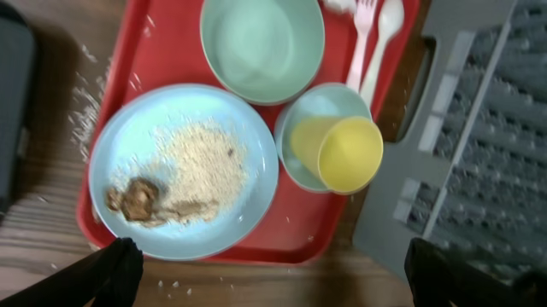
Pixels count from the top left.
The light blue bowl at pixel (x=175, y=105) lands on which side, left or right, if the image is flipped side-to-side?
Right.

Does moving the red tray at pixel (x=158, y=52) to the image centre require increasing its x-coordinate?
Yes.

